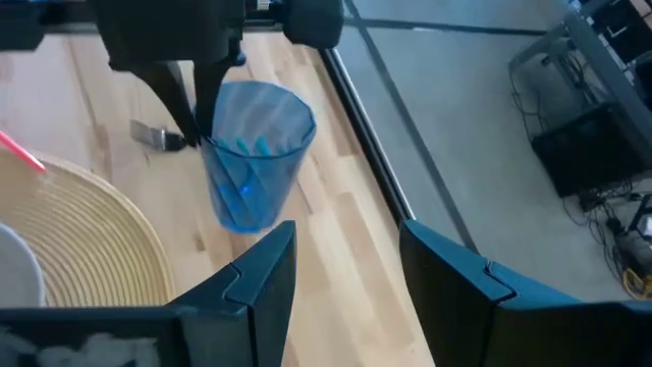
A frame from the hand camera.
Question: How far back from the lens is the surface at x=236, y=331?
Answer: 5 cm.

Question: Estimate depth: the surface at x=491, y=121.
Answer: 229 cm.

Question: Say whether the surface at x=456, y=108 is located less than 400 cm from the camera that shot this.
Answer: Yes.

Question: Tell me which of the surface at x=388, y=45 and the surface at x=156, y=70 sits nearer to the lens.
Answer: The surface at x=156, y=70.

